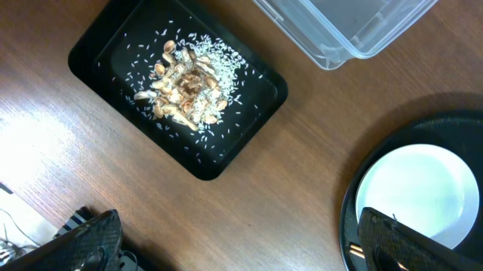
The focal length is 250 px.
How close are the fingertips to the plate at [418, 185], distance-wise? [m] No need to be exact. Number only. 0.41
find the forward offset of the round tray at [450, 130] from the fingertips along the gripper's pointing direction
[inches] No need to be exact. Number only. 11
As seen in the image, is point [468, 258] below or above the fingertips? Below
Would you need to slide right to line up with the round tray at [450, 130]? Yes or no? Yes
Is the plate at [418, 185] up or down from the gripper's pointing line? down
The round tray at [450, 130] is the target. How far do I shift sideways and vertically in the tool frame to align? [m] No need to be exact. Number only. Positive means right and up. [0.32, -0.09]
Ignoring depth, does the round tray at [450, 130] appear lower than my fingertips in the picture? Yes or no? No
